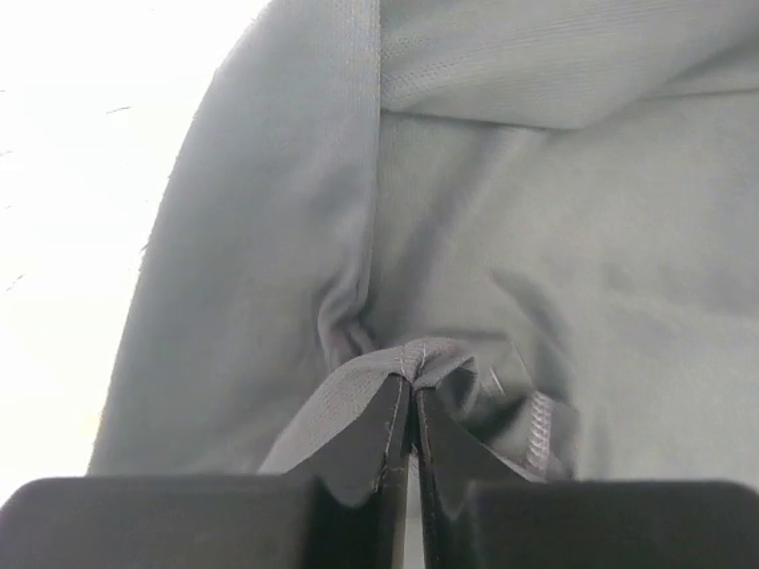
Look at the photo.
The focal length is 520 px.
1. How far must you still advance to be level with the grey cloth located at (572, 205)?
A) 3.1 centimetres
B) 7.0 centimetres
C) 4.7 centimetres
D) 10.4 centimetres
B
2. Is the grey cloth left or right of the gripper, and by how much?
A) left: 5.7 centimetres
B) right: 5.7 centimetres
B
